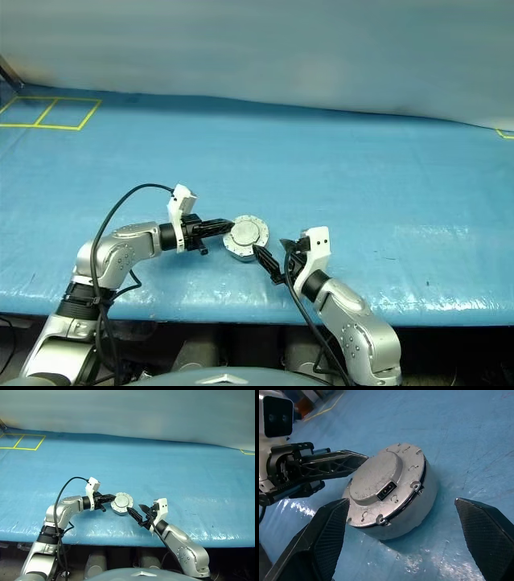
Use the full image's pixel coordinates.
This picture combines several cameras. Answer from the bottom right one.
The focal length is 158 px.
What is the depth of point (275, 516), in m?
0.351
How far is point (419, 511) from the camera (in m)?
0.125
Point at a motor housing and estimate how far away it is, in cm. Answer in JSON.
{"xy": [418, 506], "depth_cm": 12.3}
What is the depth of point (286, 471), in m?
0.168
